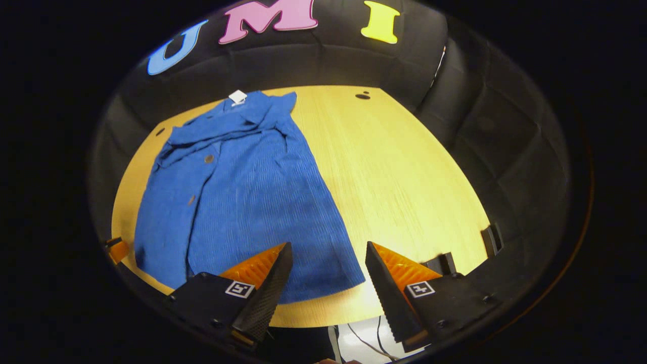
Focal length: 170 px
**Question:** What's farther from the viewpoint: point <404, 162> or point <448, 243>? Use a full sentence.
**Answer:** Comparing point <448, 243> and point <404, 162>, the more distant object is point <404, 162>.

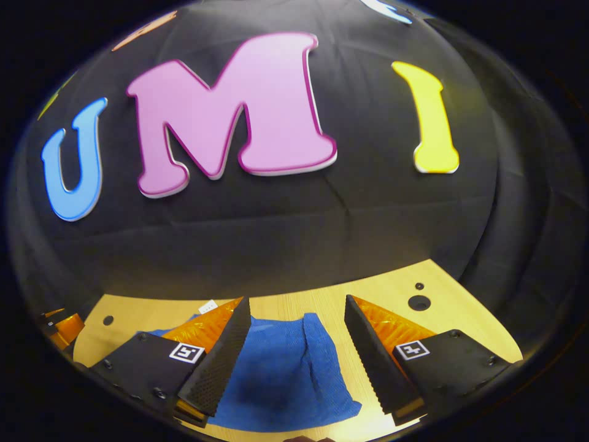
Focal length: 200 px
**Question:** What's farther from the viewpoint: point <180, 294> or point <242, 116>? Use a full sentence.
**Answer:** Comparing point <242, 116> and point <180, 294>, the more distant object is point <180, 294>.

